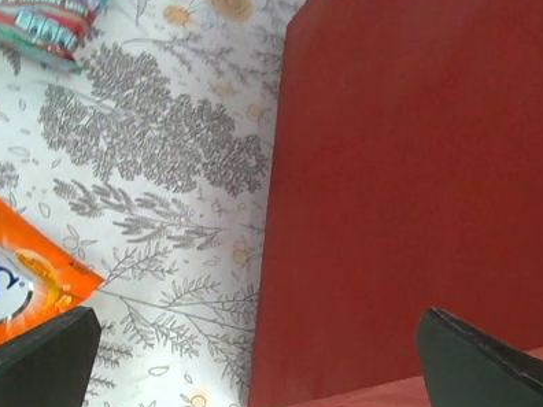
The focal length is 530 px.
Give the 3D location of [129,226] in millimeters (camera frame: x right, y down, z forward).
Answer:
(-85, 14, 320)

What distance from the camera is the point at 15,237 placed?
0.901ft

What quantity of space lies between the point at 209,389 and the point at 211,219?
10.9 centimetres

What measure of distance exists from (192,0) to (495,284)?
337mm

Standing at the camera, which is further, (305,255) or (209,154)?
(209,154)

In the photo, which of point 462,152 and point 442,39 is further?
point 442,39

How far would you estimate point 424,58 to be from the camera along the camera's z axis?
0.837ft

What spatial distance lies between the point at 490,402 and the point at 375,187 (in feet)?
0.538

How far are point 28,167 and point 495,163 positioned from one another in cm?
24.8

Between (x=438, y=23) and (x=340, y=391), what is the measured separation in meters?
0.174

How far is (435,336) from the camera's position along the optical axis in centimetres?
13.7

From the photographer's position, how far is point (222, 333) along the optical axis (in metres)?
0.319

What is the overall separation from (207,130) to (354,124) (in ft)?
0.405

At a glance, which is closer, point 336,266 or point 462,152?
point 462,152

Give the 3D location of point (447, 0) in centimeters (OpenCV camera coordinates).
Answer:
(8.1, -9.2, 25.2)

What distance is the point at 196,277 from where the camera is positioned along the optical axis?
0.326 meters

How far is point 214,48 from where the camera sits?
0.415m

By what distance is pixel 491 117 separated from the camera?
0.675 feet

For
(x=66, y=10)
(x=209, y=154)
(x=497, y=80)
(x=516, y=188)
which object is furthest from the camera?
(x=209, y=154)

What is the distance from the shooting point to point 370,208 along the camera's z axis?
0.255 m

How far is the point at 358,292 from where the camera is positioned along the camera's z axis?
0.799 feet

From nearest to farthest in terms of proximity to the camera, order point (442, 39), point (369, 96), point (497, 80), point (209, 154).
point (497, 80), point (442, 39), point (369, 96), point (209, 154)

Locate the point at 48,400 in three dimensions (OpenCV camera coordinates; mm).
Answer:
(-50, 44, 114)
